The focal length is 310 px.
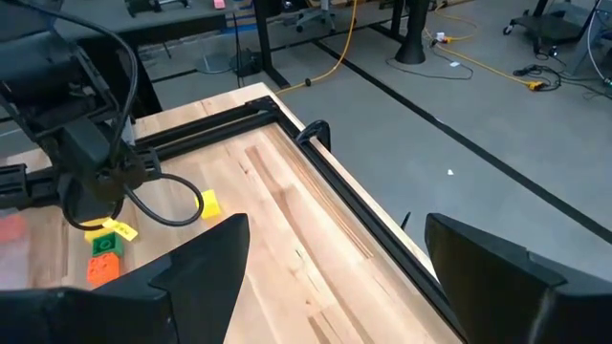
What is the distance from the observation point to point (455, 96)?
230.2 centimetres

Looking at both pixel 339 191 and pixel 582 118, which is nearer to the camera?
pixel 339 191

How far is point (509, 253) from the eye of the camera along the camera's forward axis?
0.073 metres

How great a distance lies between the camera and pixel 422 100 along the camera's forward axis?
7.484 ft

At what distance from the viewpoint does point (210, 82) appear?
8.610ft

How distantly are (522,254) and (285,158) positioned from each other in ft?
1.759

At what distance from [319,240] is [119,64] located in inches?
30.11

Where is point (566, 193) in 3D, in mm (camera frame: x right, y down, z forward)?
(1319, 110, 1597)

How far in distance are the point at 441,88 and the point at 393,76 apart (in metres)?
0.392

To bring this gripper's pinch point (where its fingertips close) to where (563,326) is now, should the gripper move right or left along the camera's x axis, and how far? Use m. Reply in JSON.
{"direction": "right", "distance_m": 0.035}

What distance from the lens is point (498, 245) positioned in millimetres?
79

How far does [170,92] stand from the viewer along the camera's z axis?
2531 millimetres

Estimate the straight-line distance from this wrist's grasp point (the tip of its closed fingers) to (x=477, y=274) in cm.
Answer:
4.5

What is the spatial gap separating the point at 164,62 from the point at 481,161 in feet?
9.359

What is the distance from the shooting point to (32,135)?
0.288m

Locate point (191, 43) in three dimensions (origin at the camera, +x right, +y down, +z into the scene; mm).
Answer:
(-1281, -1369, 3278)

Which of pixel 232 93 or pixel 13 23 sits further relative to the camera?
pixel 232 93

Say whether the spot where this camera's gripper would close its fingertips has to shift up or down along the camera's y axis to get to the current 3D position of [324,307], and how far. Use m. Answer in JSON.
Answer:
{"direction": "down", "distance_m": 0.151}

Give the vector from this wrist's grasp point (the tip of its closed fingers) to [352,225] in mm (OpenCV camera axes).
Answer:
(51, 62, 368)

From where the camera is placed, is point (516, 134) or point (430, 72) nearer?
point (516, 134)

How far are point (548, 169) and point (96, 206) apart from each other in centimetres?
208.6

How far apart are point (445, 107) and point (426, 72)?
55.0 cm

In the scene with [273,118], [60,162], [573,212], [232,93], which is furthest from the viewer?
[573,212]

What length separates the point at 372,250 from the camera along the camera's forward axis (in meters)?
0.444

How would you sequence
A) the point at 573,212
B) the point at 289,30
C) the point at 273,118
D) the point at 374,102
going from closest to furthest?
the point at 273,118, the point at 573,212, the point at 374,102, the point at 289,30

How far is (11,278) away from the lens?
436mm

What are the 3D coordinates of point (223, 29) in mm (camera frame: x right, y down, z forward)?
(-255, -410, 884)
